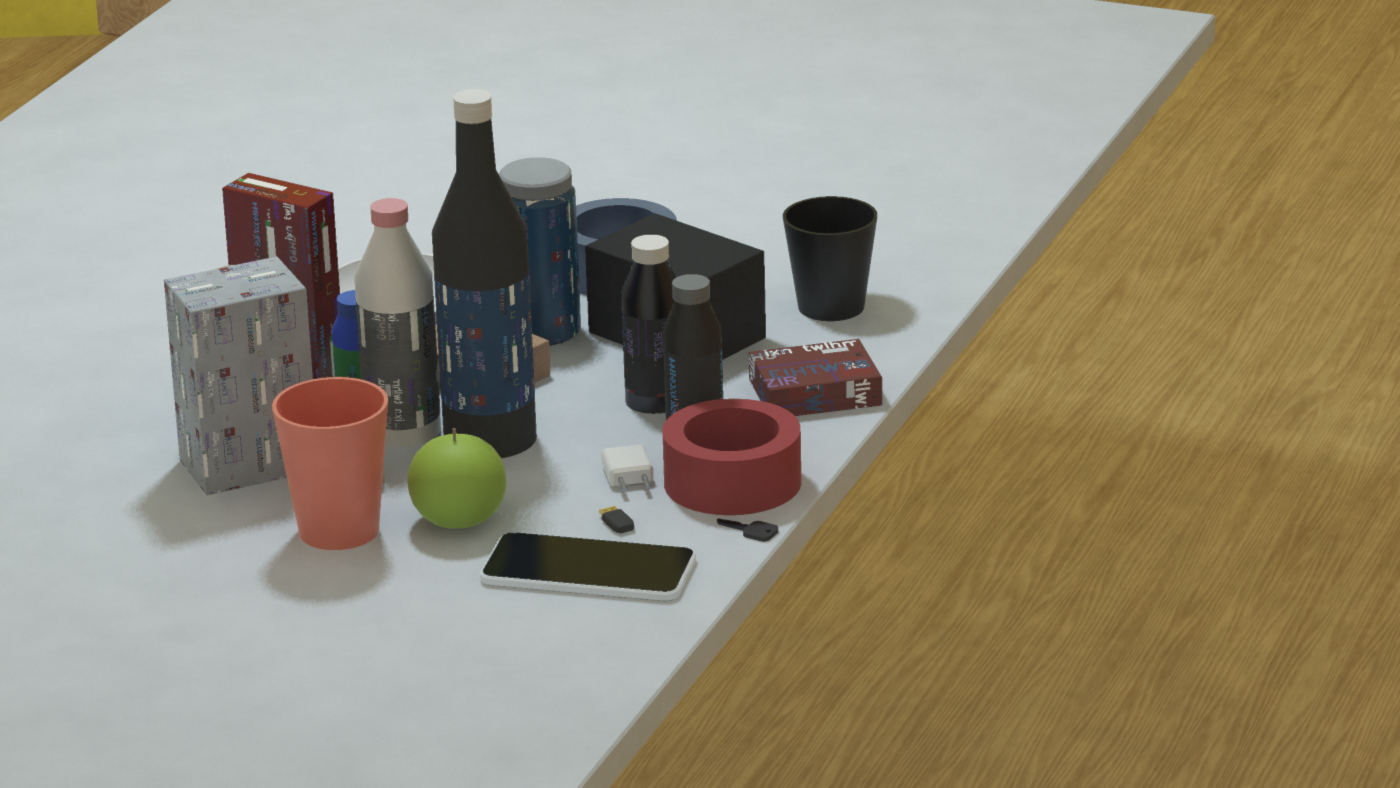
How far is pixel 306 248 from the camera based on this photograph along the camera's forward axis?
355.5 centimetres

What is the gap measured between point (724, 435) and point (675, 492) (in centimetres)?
8.0

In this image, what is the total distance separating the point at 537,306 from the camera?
3.648 metres

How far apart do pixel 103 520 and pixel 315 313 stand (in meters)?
0.283

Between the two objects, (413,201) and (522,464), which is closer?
(522,464)

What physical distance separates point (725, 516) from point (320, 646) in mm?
359

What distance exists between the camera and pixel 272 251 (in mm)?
3577

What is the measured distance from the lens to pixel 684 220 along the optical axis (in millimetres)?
3901

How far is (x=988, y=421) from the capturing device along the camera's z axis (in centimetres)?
510.1

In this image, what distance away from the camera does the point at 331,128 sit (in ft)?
13.501

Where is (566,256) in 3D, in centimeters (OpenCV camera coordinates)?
(-11.3, -11.6, 363.8)

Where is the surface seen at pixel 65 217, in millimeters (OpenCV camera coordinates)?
(-580, -161, 3943)

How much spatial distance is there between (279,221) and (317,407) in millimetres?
244

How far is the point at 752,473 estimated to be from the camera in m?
3.375

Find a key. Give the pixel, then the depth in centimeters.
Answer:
(753,529), 335.9 centimeters

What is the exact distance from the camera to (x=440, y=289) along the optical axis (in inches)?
135.34

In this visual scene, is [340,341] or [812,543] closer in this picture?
[340,341]

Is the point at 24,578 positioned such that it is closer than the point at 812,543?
Yes
